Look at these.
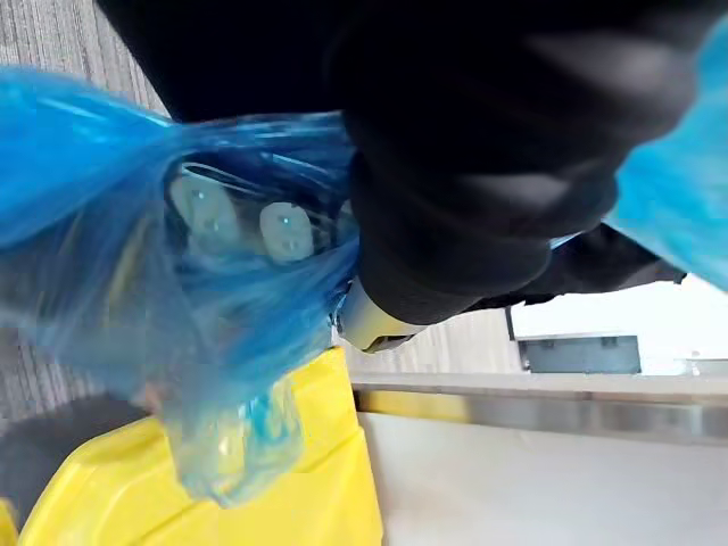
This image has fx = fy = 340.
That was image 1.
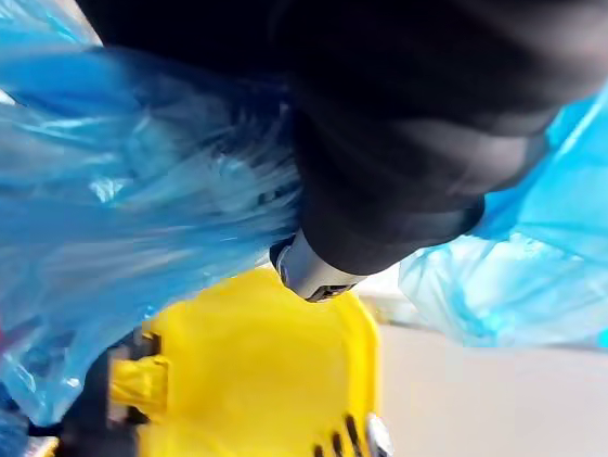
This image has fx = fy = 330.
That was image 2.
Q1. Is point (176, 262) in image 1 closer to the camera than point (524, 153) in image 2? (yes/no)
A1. no

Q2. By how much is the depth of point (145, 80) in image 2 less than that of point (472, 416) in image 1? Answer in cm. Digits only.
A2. 26.6

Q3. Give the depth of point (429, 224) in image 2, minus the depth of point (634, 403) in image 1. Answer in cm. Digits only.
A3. -19.7

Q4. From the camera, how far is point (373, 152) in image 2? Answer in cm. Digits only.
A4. 6.9

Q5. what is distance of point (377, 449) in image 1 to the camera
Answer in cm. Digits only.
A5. 43.3

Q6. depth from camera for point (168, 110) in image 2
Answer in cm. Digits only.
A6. 9.8

